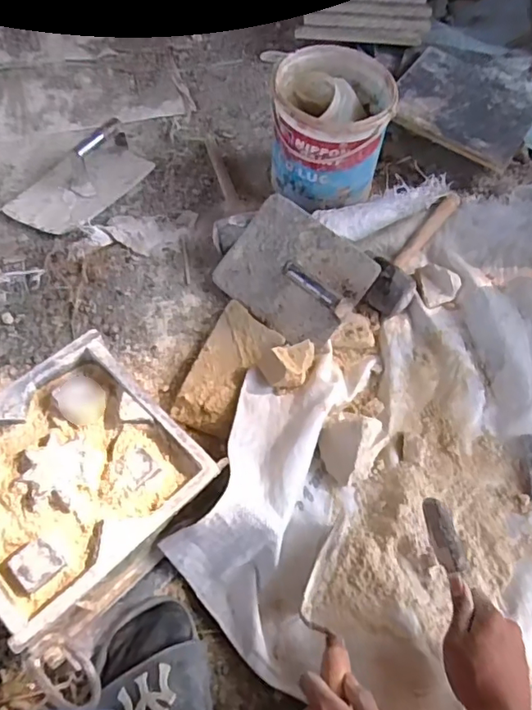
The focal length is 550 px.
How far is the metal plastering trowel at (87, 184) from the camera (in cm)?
89.5
